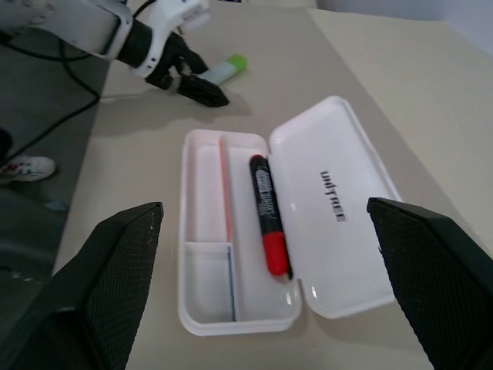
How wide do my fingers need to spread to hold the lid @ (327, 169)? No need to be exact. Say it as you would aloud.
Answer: ninety-five millimetres
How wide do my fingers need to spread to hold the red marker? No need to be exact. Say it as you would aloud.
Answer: seventeen millimetres
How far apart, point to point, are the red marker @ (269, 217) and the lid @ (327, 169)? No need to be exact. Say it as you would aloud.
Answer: sixty-seven millimetres
